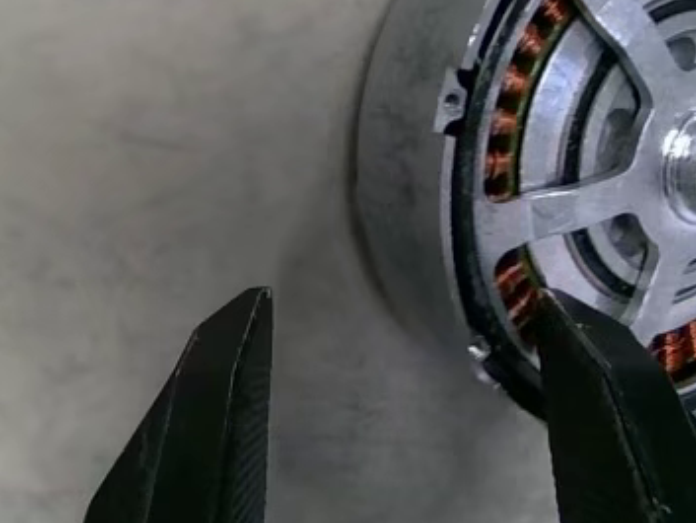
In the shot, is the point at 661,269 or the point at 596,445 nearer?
the point at 596,445

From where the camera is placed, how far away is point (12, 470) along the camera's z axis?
9.5 cm

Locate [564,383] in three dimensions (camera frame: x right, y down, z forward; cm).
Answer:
(2.4, 1.3, 8.7)

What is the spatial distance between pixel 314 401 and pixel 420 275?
0.084ft

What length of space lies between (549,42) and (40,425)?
79 mm

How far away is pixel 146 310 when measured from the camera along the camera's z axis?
3.83 inches

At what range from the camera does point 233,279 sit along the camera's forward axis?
0.10 m

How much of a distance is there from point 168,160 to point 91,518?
0.04 metres

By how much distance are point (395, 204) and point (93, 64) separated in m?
0.04

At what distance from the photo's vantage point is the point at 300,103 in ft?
0.33

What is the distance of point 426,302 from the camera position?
105 millimetres

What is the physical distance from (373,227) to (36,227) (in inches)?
1.70

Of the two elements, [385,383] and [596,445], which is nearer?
[596,445]

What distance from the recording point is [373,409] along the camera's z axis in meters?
0.12

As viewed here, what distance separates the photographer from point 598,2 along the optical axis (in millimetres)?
97

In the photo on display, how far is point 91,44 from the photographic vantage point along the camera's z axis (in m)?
0.09

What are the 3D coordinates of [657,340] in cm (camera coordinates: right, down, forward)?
(4.7, 1.2, 12.1)

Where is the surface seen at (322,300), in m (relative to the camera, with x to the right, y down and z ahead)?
(-0.004, 0.005, 0.109)

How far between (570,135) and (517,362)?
0.03m

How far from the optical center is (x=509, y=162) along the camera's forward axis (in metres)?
0.10
